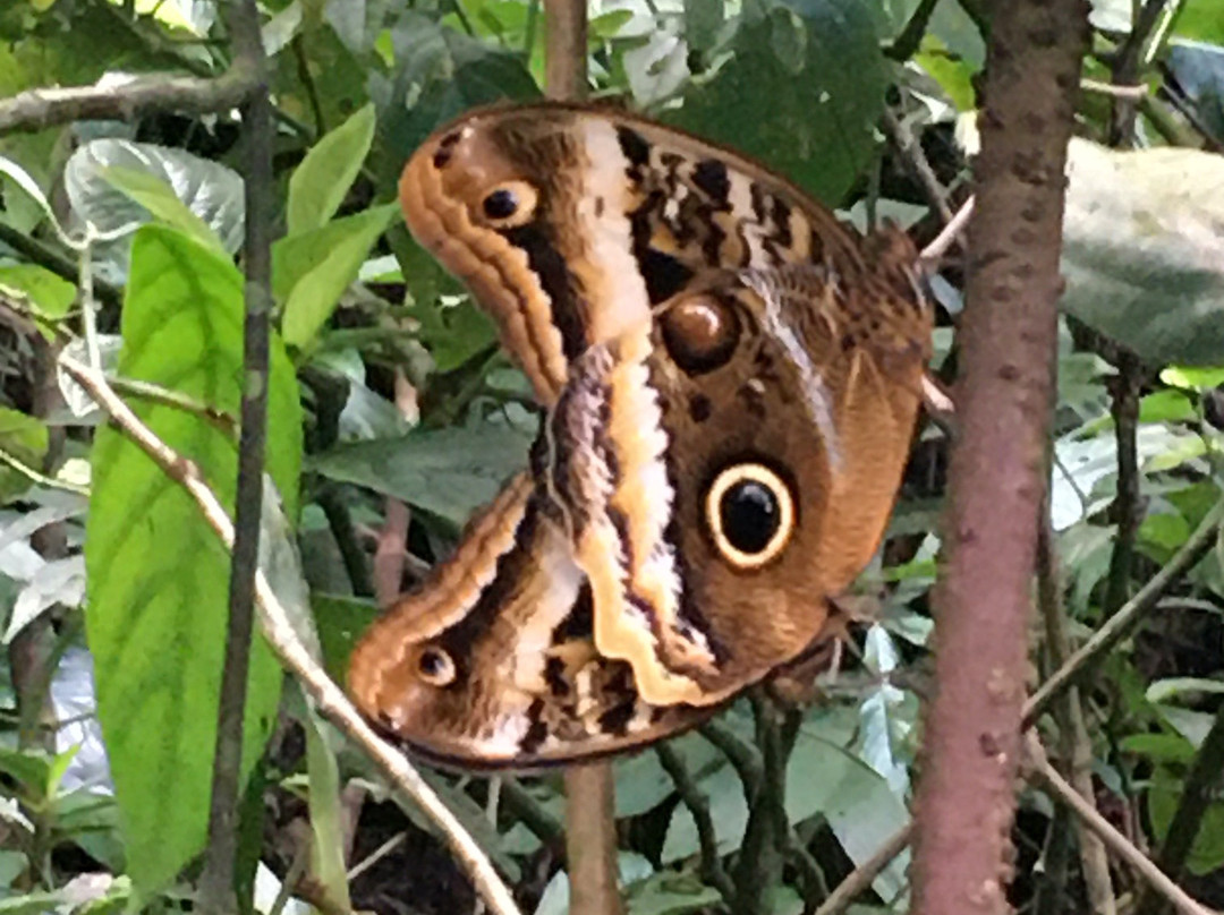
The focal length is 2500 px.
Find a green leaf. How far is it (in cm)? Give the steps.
Pixel: (173, 554)
Endpoints: (154, 887), (194, 241)
Size in the image = sqrt((194 - 154)^2 + (887 - 241)^2) = 647 px
Actual size: about 10.5 cm
Distance from the camera = focal length * actual size / size in the image = 2500 * 10.5 / 647 = 40.6 cm
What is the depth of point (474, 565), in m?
0.35
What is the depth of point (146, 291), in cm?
39.7
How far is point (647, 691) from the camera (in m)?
0.33
